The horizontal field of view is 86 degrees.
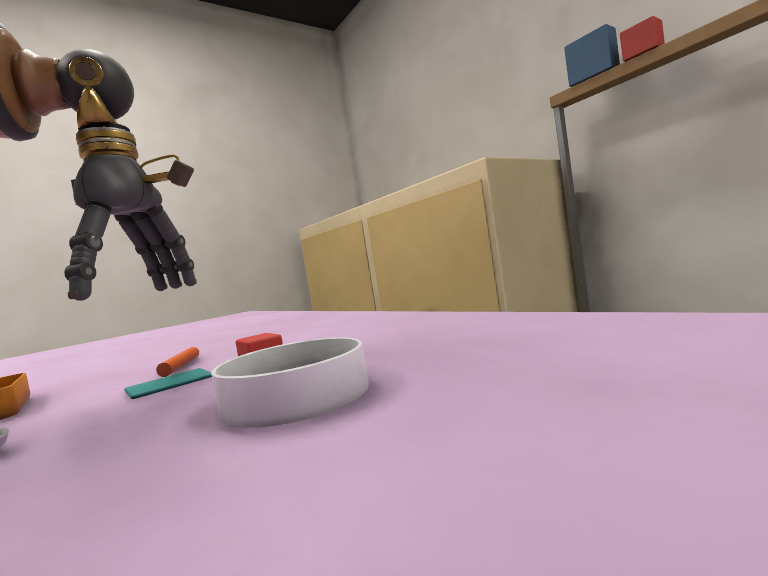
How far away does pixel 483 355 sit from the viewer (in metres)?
0.41

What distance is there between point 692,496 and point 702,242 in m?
1.94

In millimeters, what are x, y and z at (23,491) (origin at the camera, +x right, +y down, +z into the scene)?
(-225, 127, 257)

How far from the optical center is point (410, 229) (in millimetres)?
2037

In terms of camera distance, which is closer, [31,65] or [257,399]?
[257,399]

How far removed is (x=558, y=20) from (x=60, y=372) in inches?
94.08

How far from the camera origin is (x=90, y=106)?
1.493 ft

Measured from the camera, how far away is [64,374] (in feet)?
2.40

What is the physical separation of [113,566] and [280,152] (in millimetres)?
3312

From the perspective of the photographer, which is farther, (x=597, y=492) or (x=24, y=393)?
(x=24, y=393)

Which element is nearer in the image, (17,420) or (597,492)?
(597,492)

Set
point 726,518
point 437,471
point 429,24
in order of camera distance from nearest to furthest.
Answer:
point 726,518 → point 437,471 → point 429,24

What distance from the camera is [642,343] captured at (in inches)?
14.30

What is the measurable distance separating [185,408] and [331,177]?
3235mm

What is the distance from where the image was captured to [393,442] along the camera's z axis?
243 mm

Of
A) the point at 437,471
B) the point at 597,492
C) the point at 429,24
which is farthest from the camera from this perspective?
the point at 429,24

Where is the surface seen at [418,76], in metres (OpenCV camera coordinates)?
(0.235, -1.439, 2.806)

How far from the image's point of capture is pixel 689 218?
1699mm

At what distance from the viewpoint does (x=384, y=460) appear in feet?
0.73

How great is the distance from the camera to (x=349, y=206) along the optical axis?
3.53 metres

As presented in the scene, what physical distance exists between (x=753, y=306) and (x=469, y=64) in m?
1.88

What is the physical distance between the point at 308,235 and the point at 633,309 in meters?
2.06

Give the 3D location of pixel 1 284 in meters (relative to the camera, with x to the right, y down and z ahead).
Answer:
(-2.074, -0.019, 2.236)
